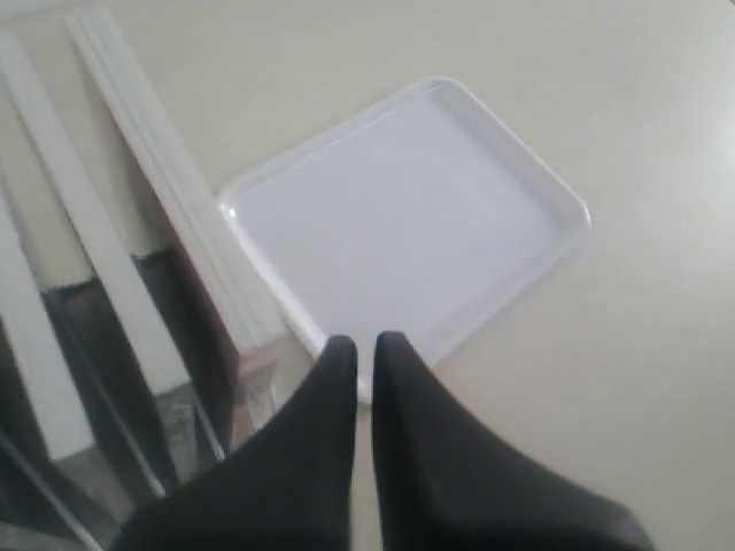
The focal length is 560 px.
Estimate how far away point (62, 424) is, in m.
0.150
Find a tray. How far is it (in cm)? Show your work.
Position in the image: (402, 219)
Edges: (346, 122), (478, 327)
Size in the image = √((478 − 346)² + (327 − 122)²) = 244 px
Real size ≈ 20.0 cm
Distance = focal length × real size ÷ size in the image = 560 × 20.0 ÷ 244 = 45.9 cm
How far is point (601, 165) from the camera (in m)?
0.498
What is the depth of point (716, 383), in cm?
42.1
